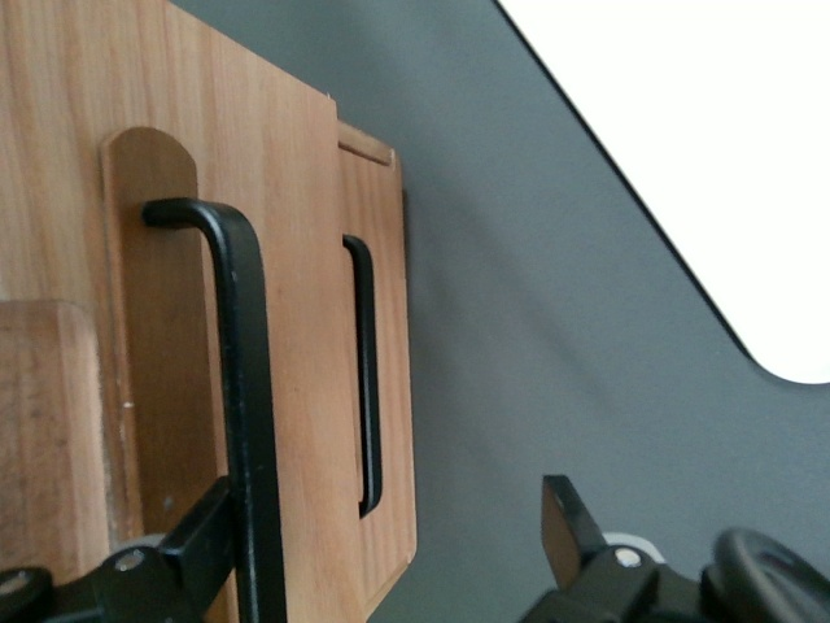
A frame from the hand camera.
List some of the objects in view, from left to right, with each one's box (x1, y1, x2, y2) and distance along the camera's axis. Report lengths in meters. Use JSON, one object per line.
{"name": "wooden cabinet", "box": [0, 0, 415, 622], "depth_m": 0.139}
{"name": "white panel", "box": [501, 0, 830, 383], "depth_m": 0.317}

